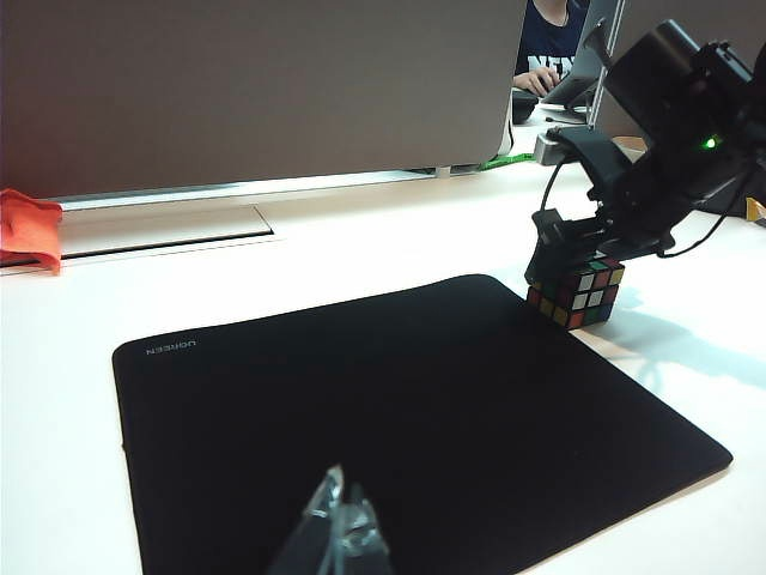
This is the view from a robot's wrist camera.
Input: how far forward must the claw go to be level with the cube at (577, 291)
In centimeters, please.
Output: approximately 35.2 cm
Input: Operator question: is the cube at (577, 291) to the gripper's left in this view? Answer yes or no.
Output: no
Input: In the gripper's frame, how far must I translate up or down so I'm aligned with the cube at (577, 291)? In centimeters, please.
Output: 15.4 cm down
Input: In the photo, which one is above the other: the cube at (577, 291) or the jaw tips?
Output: the cube at (577, 291)
